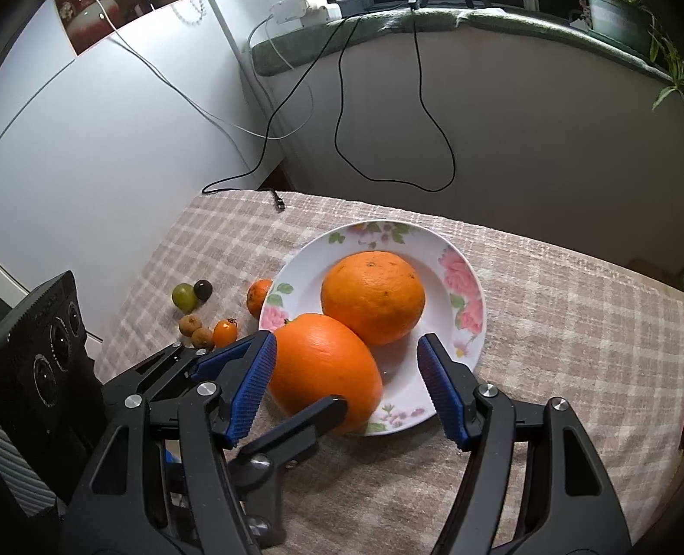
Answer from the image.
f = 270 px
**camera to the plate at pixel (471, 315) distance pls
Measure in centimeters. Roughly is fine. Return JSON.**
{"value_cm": 18}

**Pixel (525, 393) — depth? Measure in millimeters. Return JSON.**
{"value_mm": 157}

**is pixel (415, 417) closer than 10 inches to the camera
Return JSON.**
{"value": true}

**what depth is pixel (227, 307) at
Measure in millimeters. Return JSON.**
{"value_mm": 282}

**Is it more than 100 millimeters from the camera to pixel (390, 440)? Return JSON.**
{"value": true}

